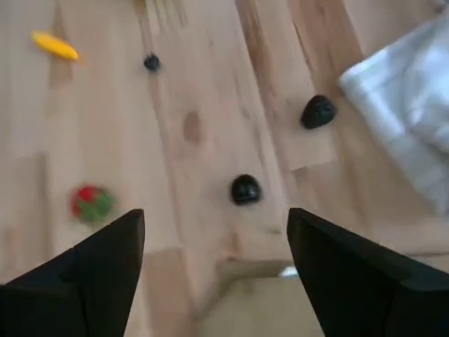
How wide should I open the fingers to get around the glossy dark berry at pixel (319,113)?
That'd be about 2.5 cm.
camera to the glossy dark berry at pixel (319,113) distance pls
Around 22.8 cm.
